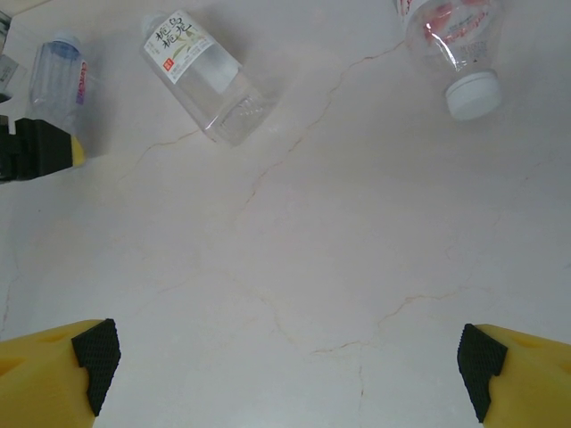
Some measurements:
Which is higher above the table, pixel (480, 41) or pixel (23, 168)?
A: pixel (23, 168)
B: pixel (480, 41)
A
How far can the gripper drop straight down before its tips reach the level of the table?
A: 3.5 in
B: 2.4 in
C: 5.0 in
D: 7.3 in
D
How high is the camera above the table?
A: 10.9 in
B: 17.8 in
A
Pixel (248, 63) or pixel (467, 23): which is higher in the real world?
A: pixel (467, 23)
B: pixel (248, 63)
A
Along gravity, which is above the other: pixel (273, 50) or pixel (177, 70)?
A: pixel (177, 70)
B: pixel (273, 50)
A
